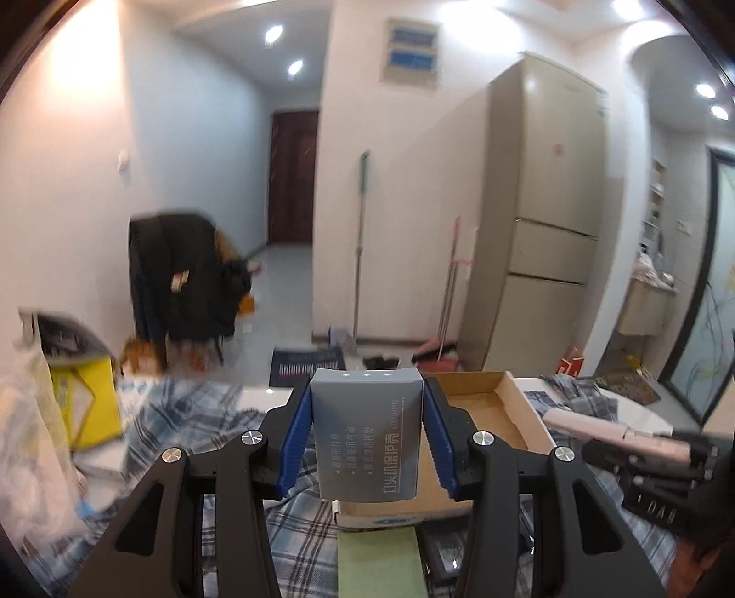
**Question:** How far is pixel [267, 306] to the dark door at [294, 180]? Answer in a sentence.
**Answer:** The real-world distance between pixel [267, 306] and the dark door at [294, 180] is approximately 8 ft.

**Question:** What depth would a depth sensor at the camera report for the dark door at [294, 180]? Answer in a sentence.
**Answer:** From the lens, the dark door at [294, 180] is about 12 ft away.

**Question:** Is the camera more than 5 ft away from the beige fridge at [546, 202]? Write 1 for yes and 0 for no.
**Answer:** 0

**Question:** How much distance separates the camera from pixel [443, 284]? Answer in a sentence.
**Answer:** Looking through the camera, pixel [443, 284] is about 5 ft away.

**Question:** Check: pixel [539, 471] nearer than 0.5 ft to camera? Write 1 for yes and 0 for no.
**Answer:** 1

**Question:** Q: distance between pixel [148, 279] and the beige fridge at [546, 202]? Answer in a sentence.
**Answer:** Taking depth into account, pixel [148, 279] and the beige fridge at [546, 202] are 6 ft apart.

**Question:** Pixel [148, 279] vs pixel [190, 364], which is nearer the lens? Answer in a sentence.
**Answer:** Comparing pixel [148, 279] and pixel [190, 364], the smaller distance from the camera belongs to pixel [148, 279].

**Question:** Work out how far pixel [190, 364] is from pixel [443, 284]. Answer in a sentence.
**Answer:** Pixel [190, 364] and pixel [443, 284] sit about 5 ft from each other.

